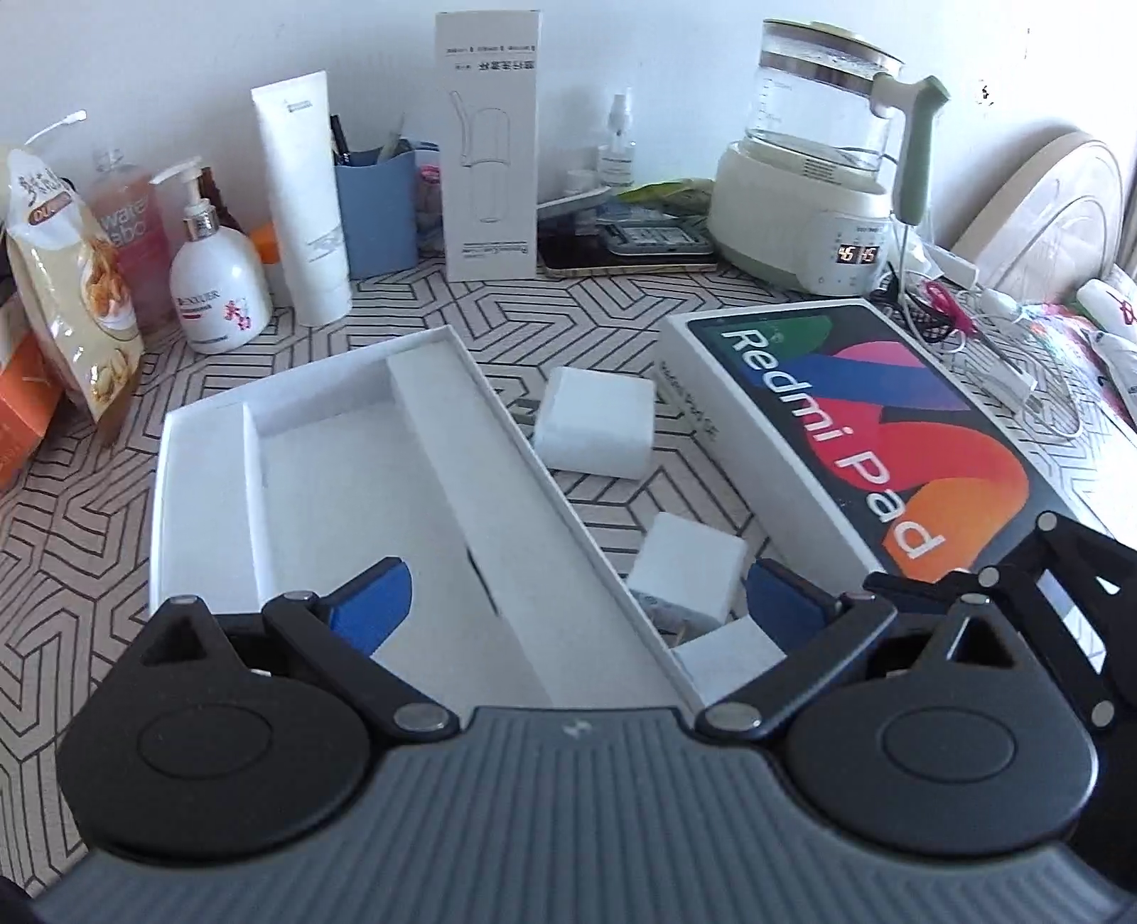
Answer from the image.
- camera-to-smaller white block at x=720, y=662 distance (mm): 164
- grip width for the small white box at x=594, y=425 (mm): 54
